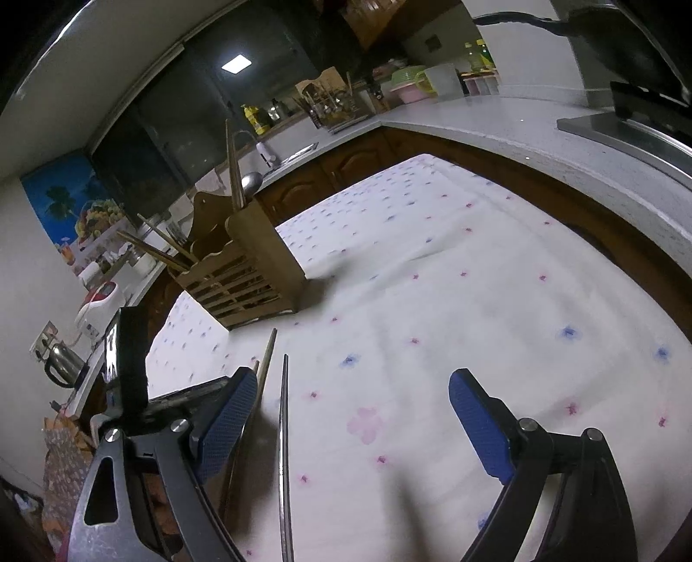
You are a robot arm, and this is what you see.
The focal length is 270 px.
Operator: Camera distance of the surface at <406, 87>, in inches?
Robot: 45.2 inches.
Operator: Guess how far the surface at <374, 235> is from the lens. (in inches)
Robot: 14.0 inches.
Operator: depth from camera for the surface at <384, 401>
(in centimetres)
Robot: 18.2 centimetres.
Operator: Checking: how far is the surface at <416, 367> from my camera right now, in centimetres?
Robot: 18.9 centimetres.
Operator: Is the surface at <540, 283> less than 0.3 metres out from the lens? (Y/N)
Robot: Y.
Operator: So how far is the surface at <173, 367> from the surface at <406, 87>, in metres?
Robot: 1.648 metres.
